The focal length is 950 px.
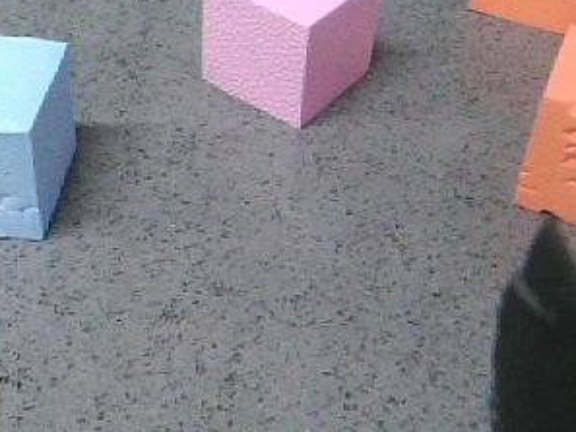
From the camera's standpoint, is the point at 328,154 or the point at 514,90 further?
the point at 514,90

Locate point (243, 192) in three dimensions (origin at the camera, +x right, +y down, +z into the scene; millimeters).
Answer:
(-19, -10, 417)

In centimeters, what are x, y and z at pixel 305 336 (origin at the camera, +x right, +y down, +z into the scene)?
(0.6, 4.4, 36.5)

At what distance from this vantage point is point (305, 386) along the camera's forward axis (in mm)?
350

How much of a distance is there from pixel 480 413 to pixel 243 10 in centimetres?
19.8

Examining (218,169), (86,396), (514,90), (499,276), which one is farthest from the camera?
(514,90)

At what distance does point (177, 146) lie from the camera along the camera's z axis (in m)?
0.435

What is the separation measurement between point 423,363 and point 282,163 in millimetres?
116

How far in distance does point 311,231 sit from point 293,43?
0.085 meters

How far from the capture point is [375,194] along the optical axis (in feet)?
1.384

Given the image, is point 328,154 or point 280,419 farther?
point 328,154

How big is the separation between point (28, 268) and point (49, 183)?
3.6 cm

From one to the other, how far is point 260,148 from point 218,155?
21mm

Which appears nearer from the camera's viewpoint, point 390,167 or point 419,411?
point 419,411

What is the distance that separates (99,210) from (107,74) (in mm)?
96

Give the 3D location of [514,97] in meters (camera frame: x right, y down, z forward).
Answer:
(0.112, -0.059, 0.478)

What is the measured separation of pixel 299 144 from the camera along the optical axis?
17.41 inches

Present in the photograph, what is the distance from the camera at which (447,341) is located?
36.9cm

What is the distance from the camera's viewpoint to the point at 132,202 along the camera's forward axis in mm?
407

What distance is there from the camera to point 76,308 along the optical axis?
36.5 cm

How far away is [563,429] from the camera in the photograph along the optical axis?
0.330 feet

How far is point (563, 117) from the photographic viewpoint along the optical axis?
385 mm

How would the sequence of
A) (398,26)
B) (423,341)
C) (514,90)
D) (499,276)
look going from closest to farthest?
(423,341) < (499,276) < (514,90) < (398,26)
